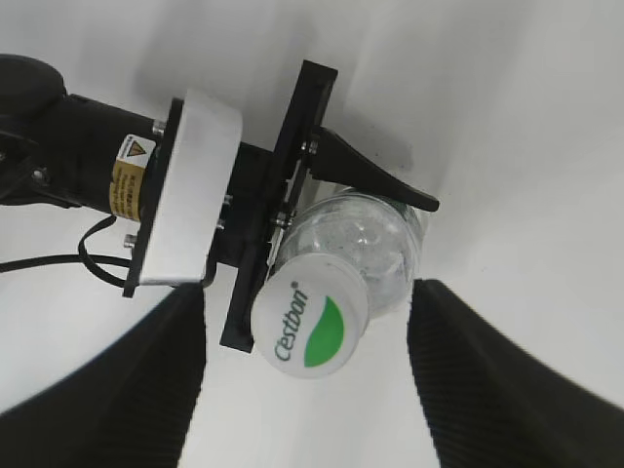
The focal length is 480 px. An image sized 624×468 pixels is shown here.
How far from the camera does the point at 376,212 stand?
0.21 m

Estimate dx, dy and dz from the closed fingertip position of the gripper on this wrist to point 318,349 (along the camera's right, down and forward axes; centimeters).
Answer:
(0.2, 1.5, 2.3)

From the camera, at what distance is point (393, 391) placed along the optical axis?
0.34 m

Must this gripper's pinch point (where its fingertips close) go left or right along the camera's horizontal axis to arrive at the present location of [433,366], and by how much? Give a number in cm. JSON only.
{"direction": "right", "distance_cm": 2.7}

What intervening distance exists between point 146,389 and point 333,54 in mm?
283

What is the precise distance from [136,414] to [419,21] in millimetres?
295

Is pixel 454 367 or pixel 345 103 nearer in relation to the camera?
pixel 454 367

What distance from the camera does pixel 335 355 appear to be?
0.14m

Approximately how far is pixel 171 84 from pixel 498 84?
22.8 centimetres

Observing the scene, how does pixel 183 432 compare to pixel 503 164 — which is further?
pixel 503 164

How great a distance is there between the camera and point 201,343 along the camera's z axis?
11.4 cm

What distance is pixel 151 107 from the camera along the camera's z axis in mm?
361

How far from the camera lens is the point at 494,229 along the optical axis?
0.31m

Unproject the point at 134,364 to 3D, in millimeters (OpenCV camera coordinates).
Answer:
(-30, 25, 81)

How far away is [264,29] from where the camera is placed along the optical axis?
0.33m

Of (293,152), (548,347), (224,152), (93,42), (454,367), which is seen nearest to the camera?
(454,367)

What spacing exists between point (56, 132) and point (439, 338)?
237mm

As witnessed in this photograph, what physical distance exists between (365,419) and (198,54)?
0.949 ft

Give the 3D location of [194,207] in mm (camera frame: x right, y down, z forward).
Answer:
(-48, -4, 191)

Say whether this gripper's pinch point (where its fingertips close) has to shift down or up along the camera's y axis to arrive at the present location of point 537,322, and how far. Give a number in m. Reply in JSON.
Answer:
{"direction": "down", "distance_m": 0.044}

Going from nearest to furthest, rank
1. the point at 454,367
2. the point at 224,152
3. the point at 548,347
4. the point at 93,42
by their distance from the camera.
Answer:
the point at 454,367 → the point at 224,152 → the point at 548,347 → the point at 93,42

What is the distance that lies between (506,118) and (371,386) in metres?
0.20

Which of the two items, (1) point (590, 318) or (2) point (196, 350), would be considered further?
(1) point (590, 318)

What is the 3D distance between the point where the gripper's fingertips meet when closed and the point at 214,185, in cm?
8.8

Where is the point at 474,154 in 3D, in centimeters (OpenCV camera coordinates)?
(10.4, -4.0, 31.1)

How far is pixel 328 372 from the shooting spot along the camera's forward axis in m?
0.15

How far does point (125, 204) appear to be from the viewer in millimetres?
264
